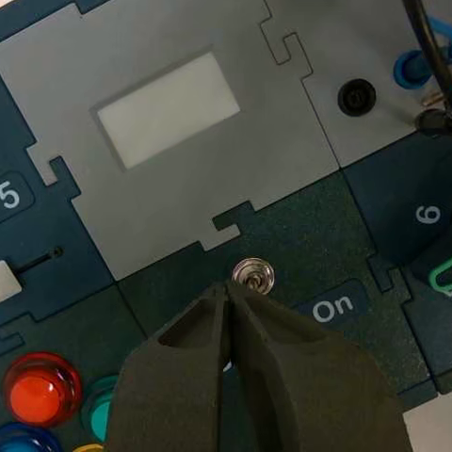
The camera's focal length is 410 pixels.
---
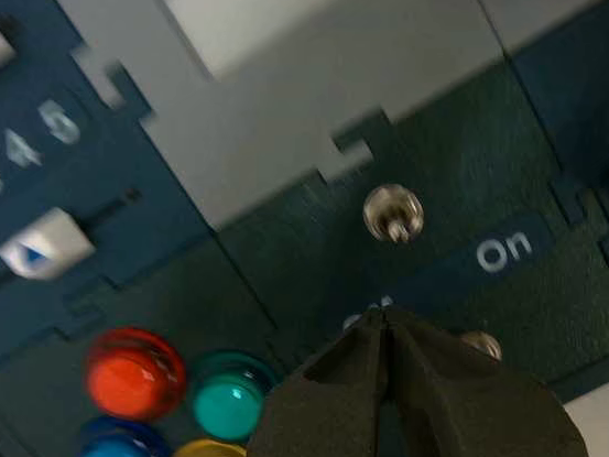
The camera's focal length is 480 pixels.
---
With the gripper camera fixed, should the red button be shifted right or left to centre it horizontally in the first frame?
right
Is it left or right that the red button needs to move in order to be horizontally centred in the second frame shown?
right
